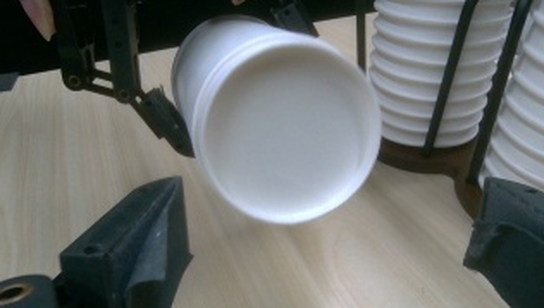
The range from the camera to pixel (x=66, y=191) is 0.274 m.
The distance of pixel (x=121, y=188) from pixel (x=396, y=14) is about 0.217 m.
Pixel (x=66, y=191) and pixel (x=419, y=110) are 0.252 m apart.
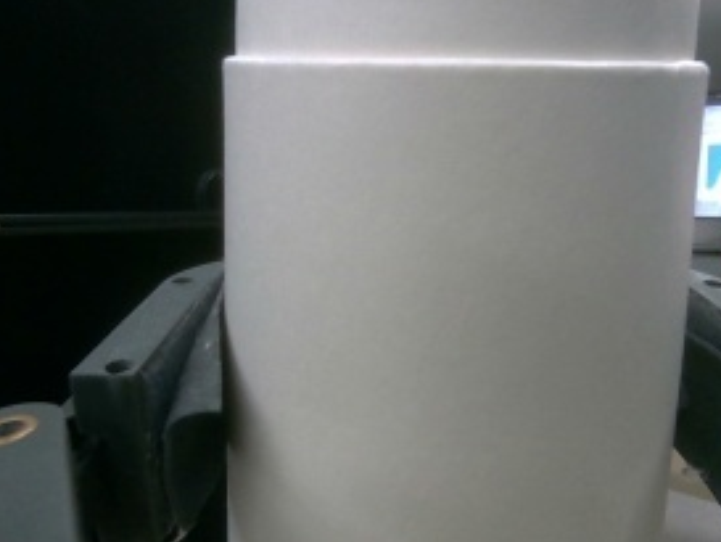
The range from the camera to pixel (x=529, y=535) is 0.066 m.
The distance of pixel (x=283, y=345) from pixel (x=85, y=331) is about 1.232 m.
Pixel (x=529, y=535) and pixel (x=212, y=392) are 0.041 m apart.
